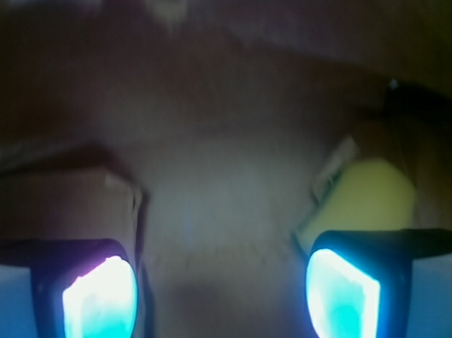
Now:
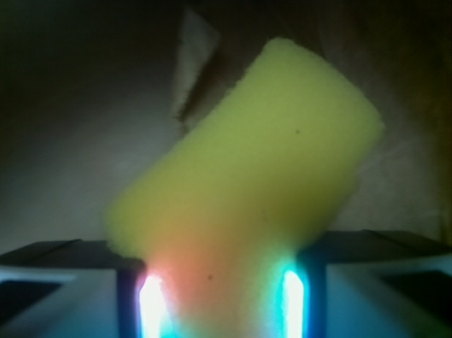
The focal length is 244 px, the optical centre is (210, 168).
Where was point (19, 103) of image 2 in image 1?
[192, 146]
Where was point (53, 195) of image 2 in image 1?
[199, 210]
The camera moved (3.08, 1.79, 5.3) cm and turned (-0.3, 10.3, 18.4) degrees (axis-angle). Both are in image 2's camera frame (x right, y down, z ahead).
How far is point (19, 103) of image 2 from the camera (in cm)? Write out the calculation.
In image 1: (192, 146)
Lens distortion: too large to triangulate
Depth by eye ≈ 8.3 cm
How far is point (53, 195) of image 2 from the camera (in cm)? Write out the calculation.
In image 1: (199, 210)
Lens distortion: too large to triangulate
Depth by eye ≈ 7.9 cm
